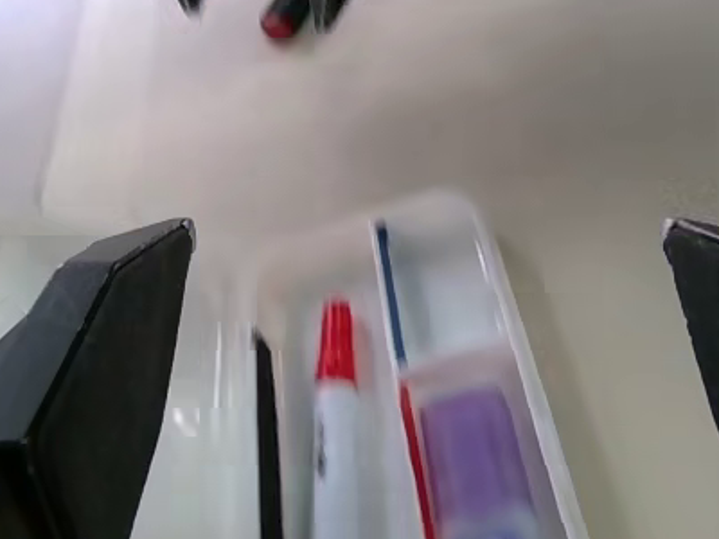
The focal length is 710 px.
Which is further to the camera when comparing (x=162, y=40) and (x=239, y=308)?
(x=162, y=40)

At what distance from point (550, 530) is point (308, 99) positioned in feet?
0.703

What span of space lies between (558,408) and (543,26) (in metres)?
0.169

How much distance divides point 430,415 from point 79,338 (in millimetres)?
158

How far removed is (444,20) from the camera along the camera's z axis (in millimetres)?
320

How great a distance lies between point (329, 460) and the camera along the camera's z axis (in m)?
0.217

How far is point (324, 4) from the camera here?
9.14 inches

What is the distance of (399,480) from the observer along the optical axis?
0.212 meters

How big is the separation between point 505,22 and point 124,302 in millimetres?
266

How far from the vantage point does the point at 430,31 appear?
32.0 cm

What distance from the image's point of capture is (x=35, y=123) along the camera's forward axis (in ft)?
1.389

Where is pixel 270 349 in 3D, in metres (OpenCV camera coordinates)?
(-0.031, 0.027, 0.249)

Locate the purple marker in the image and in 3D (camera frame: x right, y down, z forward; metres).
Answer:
[479, 482], at (0.032, 0.058, 0.198)

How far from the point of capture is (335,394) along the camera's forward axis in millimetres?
226

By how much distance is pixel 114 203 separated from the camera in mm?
344

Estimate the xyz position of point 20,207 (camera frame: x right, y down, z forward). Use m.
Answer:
(-0.180, -0.033, 0.377)

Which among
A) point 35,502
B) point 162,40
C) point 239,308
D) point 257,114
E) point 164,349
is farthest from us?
point 162,40

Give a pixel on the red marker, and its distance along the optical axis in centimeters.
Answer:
(333,408), 22.4 centimeters

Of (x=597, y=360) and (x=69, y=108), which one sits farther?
(x=69, y=108)
